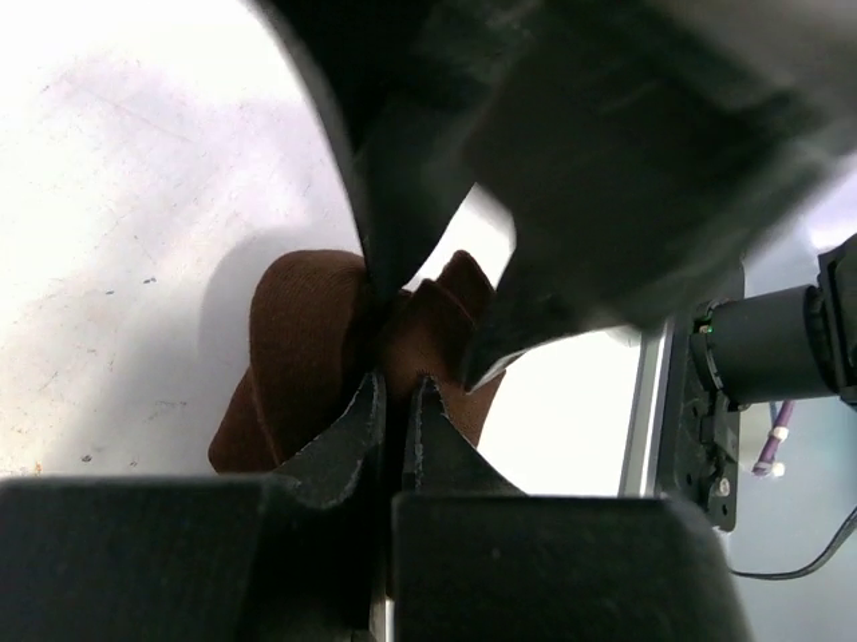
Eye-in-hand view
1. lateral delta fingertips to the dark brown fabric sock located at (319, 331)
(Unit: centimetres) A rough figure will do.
left by 2
